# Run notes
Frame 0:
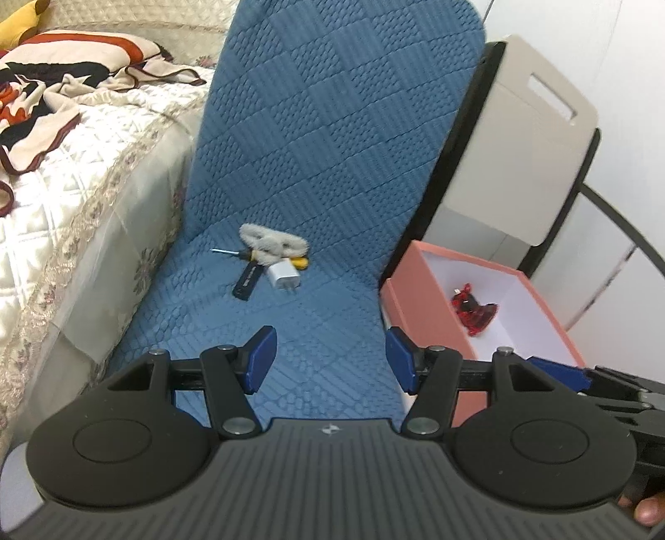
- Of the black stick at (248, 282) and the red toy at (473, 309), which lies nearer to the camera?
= black stick
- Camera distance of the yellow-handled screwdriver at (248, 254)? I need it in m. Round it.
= 0.50
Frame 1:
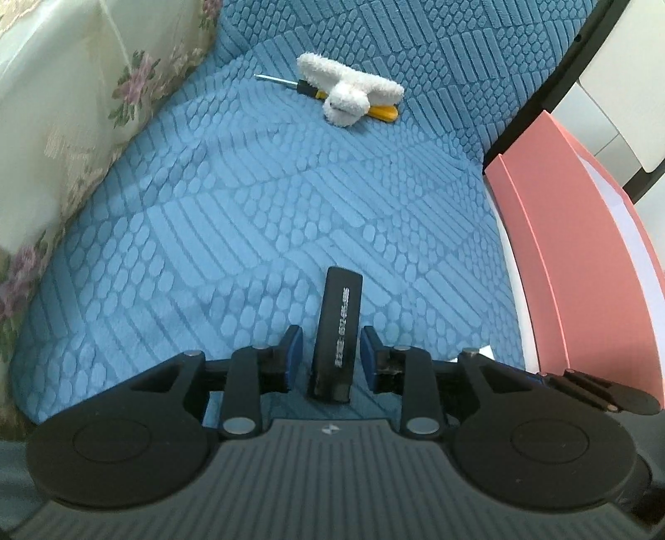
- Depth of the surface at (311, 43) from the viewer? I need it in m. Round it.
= 0.26
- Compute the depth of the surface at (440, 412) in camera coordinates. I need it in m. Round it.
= 0.07
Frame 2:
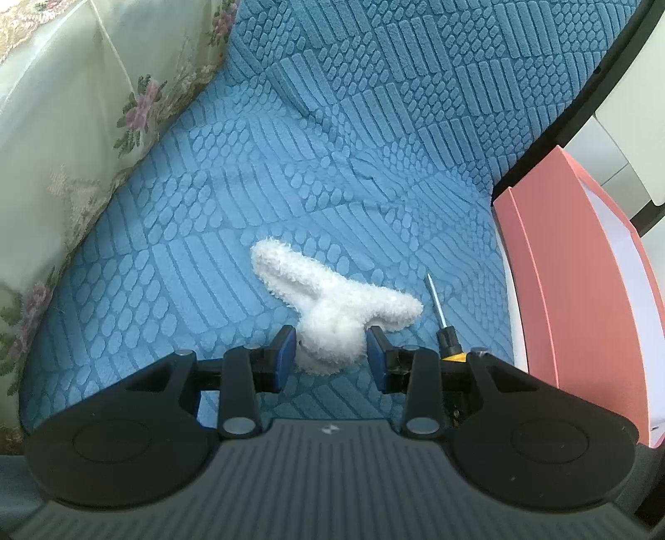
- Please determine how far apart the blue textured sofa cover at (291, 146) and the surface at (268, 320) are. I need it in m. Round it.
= 0.15
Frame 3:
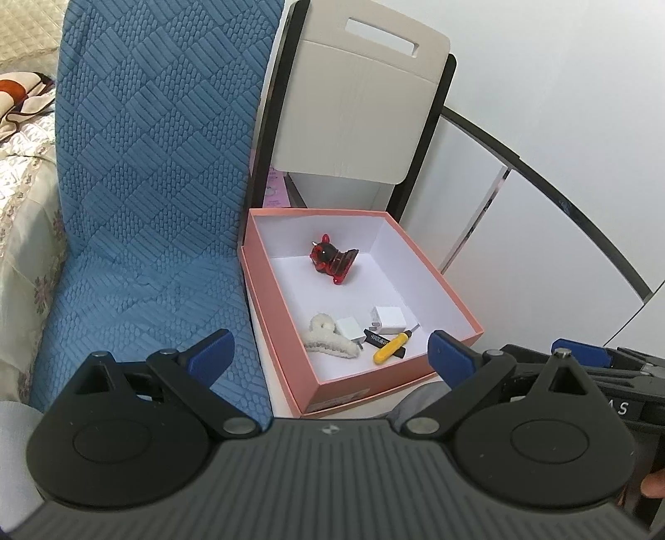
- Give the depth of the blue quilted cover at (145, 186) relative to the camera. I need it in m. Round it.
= 0.45
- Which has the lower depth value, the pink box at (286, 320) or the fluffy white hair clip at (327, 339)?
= pink box
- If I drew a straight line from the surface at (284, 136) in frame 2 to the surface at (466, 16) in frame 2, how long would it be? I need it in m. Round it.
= 0.21
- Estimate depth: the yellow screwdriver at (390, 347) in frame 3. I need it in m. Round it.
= 0.50
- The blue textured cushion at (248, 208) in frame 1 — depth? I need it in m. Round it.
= 0.20
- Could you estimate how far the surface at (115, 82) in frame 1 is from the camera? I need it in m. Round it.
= 0.13
